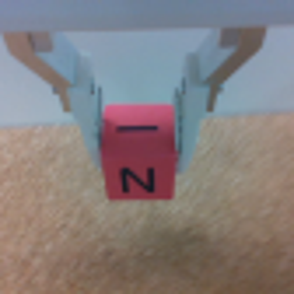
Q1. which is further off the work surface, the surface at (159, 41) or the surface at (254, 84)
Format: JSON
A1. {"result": "surface at (159, 41)"}

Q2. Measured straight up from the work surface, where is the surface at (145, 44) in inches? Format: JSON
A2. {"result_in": 2.8}

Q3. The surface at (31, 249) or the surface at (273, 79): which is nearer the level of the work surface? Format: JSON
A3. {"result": "surface at (31, 249)"}

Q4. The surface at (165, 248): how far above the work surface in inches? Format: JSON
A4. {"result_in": 0.0}

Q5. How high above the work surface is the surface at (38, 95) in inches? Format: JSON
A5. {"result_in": 1.0}

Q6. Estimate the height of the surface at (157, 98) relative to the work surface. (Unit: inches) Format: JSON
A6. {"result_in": 0.7}

